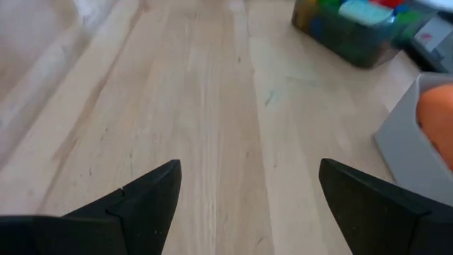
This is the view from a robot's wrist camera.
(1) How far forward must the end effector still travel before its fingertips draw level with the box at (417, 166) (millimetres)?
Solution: Close to 91 mm.
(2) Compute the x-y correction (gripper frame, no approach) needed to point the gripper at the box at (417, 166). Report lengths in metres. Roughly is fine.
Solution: It's 0.17 m right and 0.05 m down in the gripper's frame.
